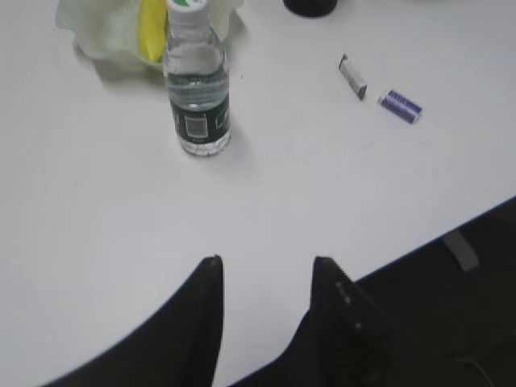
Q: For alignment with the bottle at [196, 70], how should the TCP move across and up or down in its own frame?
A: 56 millimeters to the left, 40 millimeters up
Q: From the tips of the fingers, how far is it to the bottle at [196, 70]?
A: 250 millimeters
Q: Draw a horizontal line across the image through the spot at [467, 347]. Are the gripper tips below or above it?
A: above
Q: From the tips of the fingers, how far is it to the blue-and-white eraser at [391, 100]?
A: 409 millimeters
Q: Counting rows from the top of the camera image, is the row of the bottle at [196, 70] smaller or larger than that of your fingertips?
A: smaller
